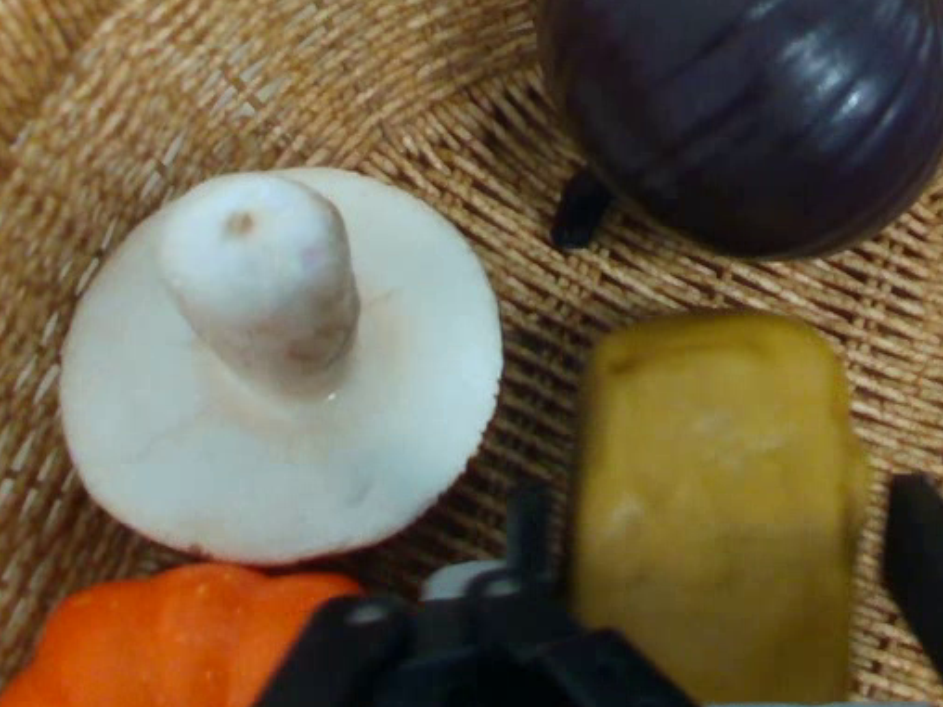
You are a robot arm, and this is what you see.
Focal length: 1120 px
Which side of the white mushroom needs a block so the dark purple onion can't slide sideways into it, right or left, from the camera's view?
right
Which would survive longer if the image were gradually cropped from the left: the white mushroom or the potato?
the potato
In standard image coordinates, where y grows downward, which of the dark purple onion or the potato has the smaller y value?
the dark purple onion
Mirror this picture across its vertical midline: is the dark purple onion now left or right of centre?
left
